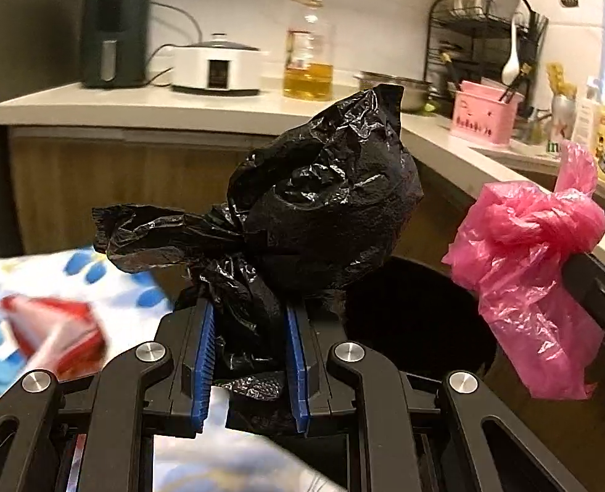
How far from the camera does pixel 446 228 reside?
2.207 feet

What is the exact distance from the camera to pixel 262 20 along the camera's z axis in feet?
3.679

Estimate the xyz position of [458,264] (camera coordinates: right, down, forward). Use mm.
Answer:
(76, 11, 171)

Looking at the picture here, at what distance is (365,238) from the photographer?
95mm

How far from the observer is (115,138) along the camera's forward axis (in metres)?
0.731

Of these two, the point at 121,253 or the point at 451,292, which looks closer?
the point at 121,253

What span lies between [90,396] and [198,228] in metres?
0.052

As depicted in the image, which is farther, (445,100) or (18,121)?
(445,100)

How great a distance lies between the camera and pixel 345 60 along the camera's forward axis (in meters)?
1.240

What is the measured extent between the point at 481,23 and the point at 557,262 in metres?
1.176

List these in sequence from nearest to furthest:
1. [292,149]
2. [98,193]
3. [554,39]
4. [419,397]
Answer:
1. [419,397]
2. [292,149]
3. [98,193]
4. [554,39]

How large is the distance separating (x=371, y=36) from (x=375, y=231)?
137.1cm

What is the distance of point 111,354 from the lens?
1.067 ft

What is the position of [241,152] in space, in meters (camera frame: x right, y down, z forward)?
(-0.133, -0.205, 0.798)

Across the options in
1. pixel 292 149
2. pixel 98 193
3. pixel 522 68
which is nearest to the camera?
pixel 292 149

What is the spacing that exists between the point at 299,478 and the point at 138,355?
0.240m

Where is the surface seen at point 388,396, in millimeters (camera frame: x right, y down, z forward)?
(18, 31, 71)

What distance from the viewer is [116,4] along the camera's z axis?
2.712ft

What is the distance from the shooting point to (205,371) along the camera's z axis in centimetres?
8.2

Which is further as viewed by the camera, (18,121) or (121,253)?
(18,121)

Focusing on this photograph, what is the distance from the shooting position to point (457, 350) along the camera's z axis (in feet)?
1.220

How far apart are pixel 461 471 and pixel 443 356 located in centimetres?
36.8

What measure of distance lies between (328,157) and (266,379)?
6.5 centimetres
